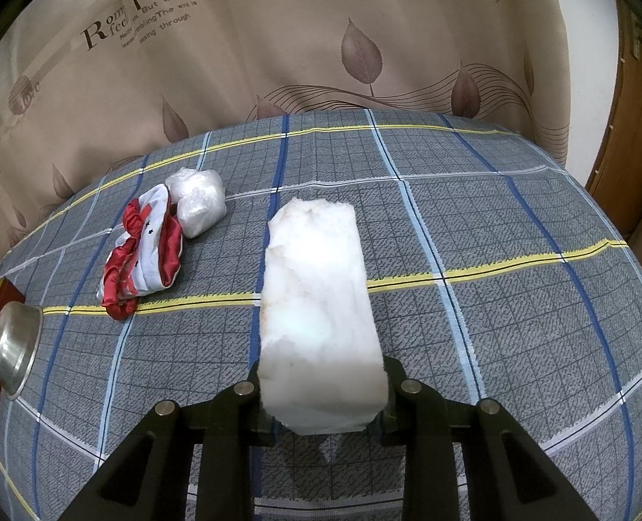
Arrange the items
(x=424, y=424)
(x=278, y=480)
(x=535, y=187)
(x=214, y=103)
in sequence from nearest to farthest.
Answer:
(x=424, y=424), (x=278, y=480), (x=535, y=187), (x=214, y=103)

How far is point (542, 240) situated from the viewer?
0.147 metres

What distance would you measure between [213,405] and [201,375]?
6.5cm

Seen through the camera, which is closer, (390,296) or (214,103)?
(390,296)

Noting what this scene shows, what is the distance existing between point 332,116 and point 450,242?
0.235 metres

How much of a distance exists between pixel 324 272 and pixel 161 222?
0.483 feet

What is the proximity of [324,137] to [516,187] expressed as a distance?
20.5 cm

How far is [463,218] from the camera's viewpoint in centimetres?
17.2

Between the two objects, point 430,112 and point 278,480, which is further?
point 430,112

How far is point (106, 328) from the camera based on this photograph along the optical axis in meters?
0.148

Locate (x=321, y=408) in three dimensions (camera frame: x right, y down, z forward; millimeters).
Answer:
(0, 40, 64)

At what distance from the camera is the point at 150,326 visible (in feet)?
0.476

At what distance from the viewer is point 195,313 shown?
0.148 m

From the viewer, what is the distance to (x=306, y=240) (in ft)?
0.265

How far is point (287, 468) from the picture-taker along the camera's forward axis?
87mm

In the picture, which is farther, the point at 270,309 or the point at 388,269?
the point at 388,269

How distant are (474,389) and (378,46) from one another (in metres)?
0.367

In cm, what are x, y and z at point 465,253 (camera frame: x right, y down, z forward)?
(9.1, -0.5, 15.1)

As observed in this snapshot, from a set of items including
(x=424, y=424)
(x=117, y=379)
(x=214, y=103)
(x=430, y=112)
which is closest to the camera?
(x=424, y=424)

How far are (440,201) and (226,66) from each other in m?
0.298

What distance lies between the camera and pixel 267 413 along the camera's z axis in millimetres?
68

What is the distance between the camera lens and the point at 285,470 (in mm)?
87

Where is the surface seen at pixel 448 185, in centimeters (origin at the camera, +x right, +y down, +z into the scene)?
(10.7, -6.4, 20.0)
